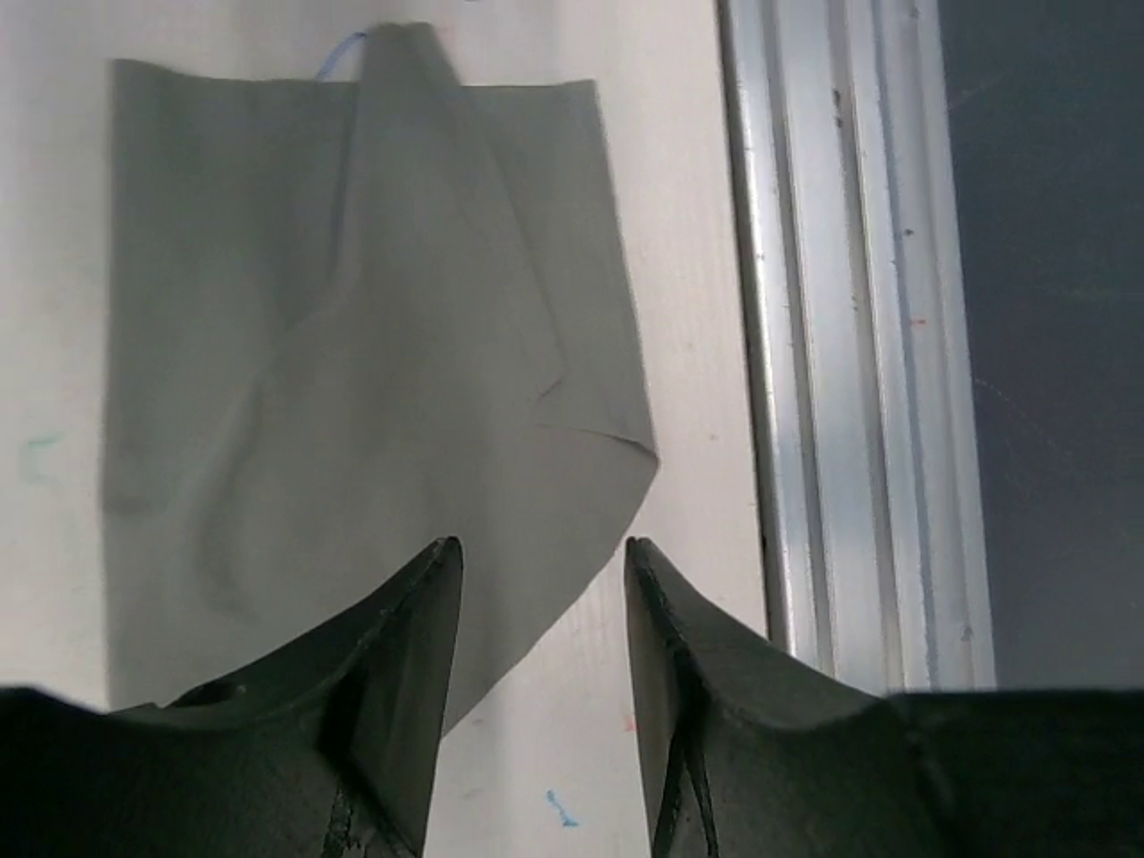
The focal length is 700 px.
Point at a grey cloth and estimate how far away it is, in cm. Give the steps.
Location: (376, 344)
Endpoints: (110, 366), (643, 379)
Apparent span = sqrt((643 - 110)**2 + (379 - 366)**2) = 533 px
Real span ~ 16.5 cm
Distance = focal length * real span / apparent span = 700 * 16.5 / 533 = 21.7 cm
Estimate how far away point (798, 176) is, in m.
0.26
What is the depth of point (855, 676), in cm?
26.0
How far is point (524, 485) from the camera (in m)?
0.23
